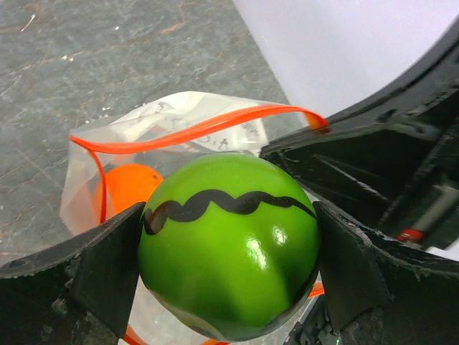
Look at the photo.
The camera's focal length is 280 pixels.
Query: Does the dark green toy fruit seen at (228, 247) measure less than 3 cm from side to side?
Options: No | Yes
Result: No
Query: Range to the dark green toy fruit seen at (228, 247)?
Options: 9 cm | 6 cm | 15 cm
Result: 9 cm
